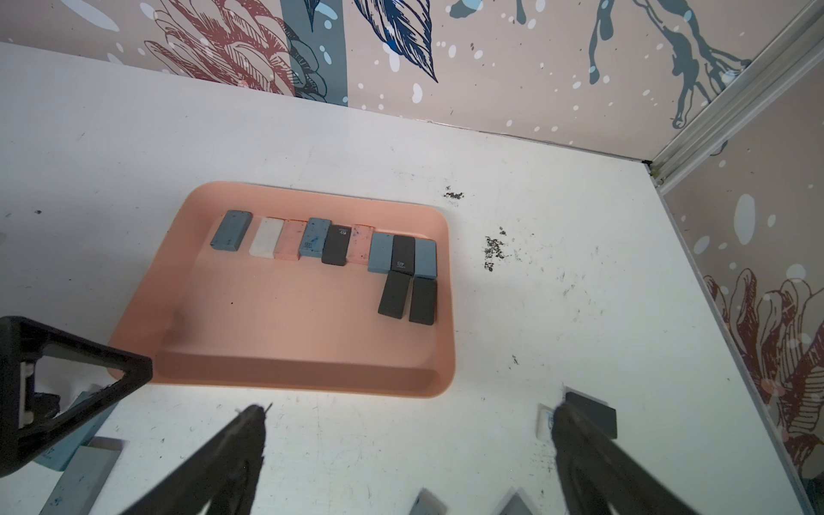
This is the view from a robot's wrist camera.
> Tell me whether the black eraser at pixel (425, 286) sits left of the fingers. Return a boolean.
False
> Does the dark eraser at pixel (336, 247) sit on the left-hand side of the gripper in this picture? Return a boolean.
True
> Say whether the blue-grey eraser at pixel (236, 222) is left of the gripper. Return a boolean.
True
